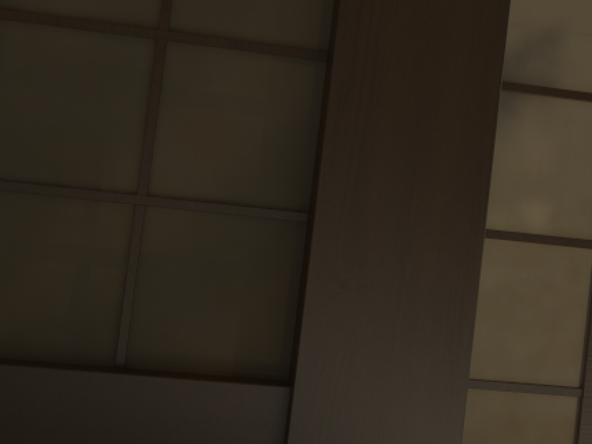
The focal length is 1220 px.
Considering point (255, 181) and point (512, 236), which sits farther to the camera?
point (512, 236)

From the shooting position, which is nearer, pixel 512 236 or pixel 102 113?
pixel 102 113

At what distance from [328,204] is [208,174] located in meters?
0.20

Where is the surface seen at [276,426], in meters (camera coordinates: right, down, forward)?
(-0.03, 0.30, 1.87)

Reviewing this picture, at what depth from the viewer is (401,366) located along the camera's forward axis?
184 cm

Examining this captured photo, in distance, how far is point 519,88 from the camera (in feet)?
6.64

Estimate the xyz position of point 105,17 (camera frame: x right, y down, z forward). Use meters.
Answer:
(-0.29, -0.31, 1.86)

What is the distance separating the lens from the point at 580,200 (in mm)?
2051

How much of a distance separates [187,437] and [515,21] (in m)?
0.85

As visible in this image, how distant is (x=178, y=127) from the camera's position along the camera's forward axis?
1.88 meters

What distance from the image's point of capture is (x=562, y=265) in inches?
80.9

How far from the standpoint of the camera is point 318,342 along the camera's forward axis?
5.98 ft

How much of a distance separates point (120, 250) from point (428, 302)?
0.47 meters

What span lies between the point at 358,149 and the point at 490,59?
24cm

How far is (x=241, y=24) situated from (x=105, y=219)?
1.17 ft

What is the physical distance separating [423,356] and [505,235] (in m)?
0.31

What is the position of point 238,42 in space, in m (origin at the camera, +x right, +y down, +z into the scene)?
(-0.09, -0.27, 1.87)

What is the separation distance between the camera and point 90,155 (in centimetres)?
187

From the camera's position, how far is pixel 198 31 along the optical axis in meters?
1.87

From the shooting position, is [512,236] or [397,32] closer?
[397,32]

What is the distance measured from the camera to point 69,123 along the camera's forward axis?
1869mm
